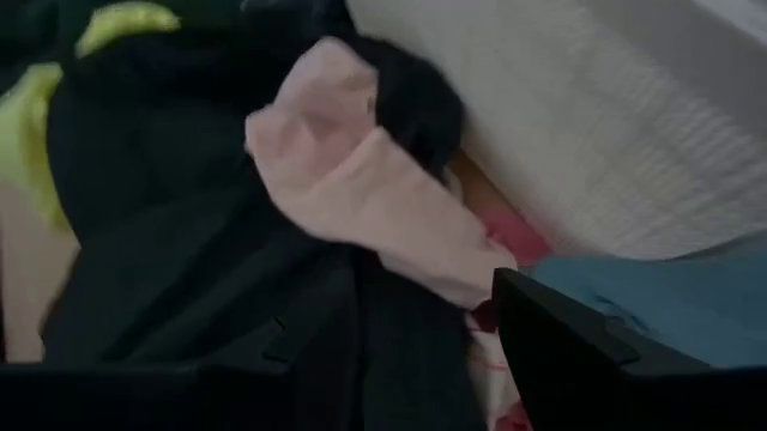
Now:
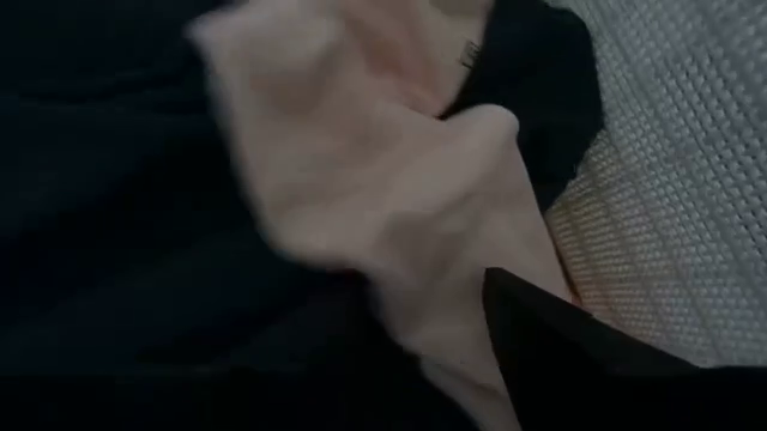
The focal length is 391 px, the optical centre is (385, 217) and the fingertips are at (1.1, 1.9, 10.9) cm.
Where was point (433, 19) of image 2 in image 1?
[345, 96]
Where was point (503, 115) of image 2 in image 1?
[376, 134]
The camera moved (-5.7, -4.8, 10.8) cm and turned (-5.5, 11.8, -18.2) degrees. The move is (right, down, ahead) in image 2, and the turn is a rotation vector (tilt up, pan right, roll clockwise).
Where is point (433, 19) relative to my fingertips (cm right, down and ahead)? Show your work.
Same point in image 1: (345, 96)
Lens distortion: small
Without the rotation = (345, 96) rotated by (5.5, -11.8, 18.2) degrees = (309, 29)
Shift in x = 309 - 433 = -124 px
Pixels from centre = 309 - 385 = -76 px
Depth = (focal length * move right - pixels from centre * move ahead) / shift = (391 * (-5.7) - (-76) * 10.8) / (-124) = (-2228.7 - (-820.8)) / (-124) = -1407.9 / (-124) = 11.4 cm
Right of the camera = (x - centre x) * depth / focal length = (433 - 385) * 11.4 / 391 = 1.4 cm
Down from the camera = (y - centre y) * depth / focal length = (19 - 217) * 11.4 / 391 = -5.8 cm
Offset = (right, down, depth) - fingertips = (1.4, -5.8, 11.4) - (1.1, 1.9, 10.9) = (0.3, -7.7, 0.5) cm
Between the fingers? no
